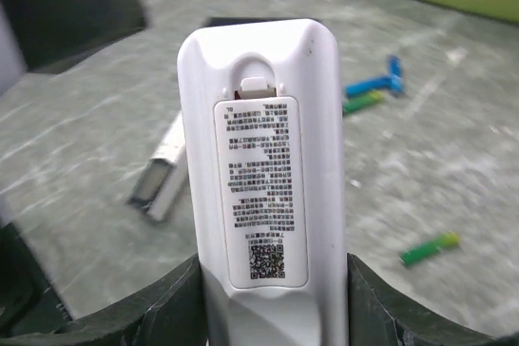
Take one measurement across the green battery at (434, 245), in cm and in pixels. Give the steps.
True span ≈ 4.4 cm
Edges: (401, 260), (458, 236)
Apparent span = √((458 - 401)² + (260 - 236)²) = 62 px
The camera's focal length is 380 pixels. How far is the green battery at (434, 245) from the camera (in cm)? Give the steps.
Depth = focal length · true span / apparent span = 380 · 4.4 / 62 = 27.0 cm
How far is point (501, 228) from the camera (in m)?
0.271
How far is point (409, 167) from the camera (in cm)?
31.2
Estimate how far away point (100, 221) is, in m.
0.378
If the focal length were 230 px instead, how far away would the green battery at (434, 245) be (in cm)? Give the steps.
Depth = focal length · true span / apparent span = 230 · 4.4 / 62 = 16.3 cm
